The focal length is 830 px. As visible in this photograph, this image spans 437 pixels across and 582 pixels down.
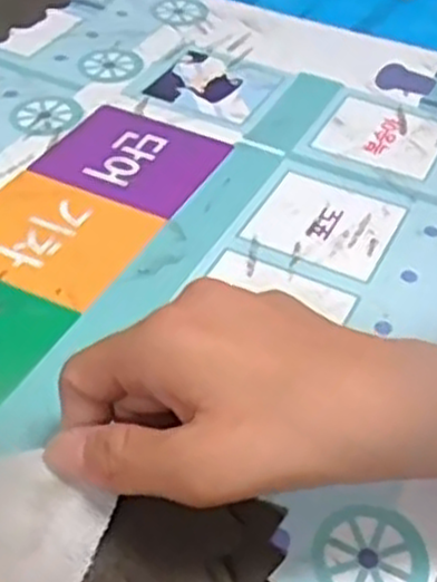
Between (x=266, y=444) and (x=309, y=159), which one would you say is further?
(x=309, y=159)

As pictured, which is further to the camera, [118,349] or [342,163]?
[342,163]

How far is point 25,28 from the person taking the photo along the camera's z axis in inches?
21.63

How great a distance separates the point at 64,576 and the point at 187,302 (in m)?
0.09

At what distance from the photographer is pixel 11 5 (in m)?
0.57

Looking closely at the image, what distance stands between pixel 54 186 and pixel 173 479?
0.23m

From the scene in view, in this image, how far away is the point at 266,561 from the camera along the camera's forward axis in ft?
0.95

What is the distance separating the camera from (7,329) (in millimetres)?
368

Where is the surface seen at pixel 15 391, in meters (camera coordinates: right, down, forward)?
(-0.080, 0.039, 0.344)

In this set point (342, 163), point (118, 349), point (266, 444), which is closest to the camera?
point (266, 444)

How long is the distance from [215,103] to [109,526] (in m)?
0.29

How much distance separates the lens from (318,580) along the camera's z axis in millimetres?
291

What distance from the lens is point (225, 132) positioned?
0.47 metres

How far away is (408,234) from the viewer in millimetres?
411

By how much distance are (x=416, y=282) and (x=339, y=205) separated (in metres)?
0.07

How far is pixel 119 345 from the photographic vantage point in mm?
281

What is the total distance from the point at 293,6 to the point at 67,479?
0.42 m

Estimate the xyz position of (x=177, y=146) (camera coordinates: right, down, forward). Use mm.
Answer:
(-23, -81, 464)

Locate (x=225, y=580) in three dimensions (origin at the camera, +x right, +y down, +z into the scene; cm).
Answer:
(0.3, 9.4, 28.2)

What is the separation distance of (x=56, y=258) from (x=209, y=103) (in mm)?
153

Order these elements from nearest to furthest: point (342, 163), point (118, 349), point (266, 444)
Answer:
point (266, 444) → point (118, 349) → point (342, 163)

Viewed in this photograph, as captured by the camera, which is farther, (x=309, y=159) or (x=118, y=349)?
(x=309, y=159)

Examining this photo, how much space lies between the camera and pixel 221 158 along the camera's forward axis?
0.46 m
